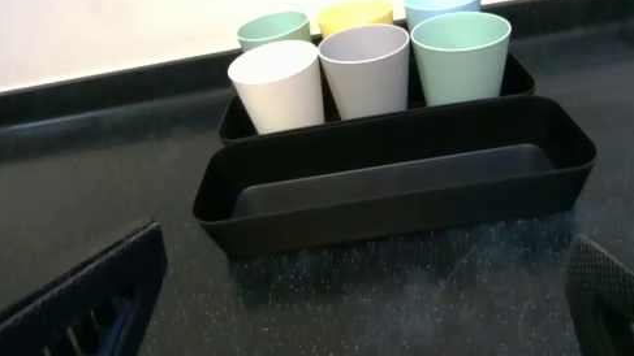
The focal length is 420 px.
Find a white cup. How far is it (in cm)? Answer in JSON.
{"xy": [275, 83], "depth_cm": 32.0}
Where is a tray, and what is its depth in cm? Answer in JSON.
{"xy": [457, 165], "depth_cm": 32.8}
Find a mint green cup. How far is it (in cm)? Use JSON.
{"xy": [453, 74], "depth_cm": 31.5}
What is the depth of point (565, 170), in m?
0.245
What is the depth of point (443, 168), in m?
0.328
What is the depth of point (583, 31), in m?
0.471
